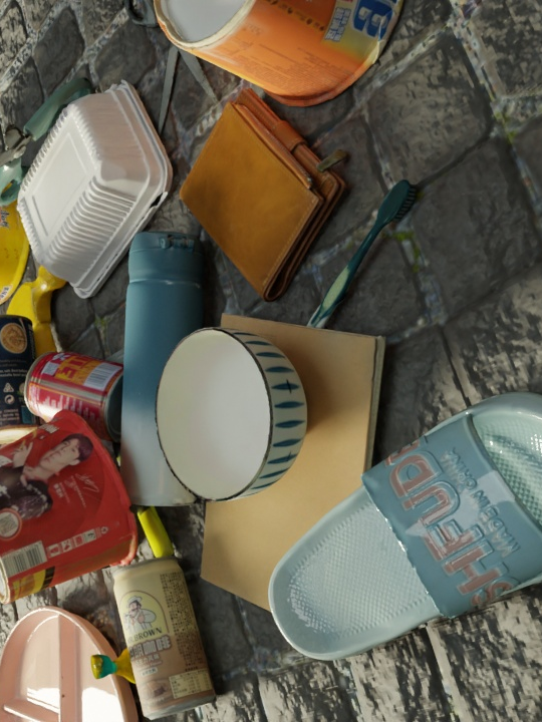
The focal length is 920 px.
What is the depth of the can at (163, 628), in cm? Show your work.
Edge pixels: (145, 560), (182, 711)
Real size across the view ≈ 12.4 cm
Apparent size = sqrt((182 - 145)^2 + (711 - 560)^2) = 155 px
Distance = focal length * real size / apparent size = 920 * 12.4 / 155 = 73.6 cm
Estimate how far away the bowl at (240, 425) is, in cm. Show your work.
Edge pixels: (227, 328), (227, 501)
Real size across the view ≈ 11.8 cm
Apparent size = 501 - 328 = 173 px
Distance = focal length * real size / apparent size = 920 * 11.8 / 173 = 62.8 cm
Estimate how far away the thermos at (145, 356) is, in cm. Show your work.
Edge pixels: (168, 232), (155, 506)
Real size across the view ≈ 22.2 cm
Apparent size = sqrt((168 - 155)^2 + (506 - 232)^2) = 274 px
Distance = focal length * real size / apparent size = 920 * 22.2 / 274 = 74.5 cm
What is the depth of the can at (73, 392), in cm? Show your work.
Edge pixels: (24, 396), (122, 396)
Real size across the view ≈ 8.4 cm
Apparent size = 122 - 24 = 98 px
Distance = focal length * real size / apparent size = 920 * 8.4 / 98 = 78.9 cm
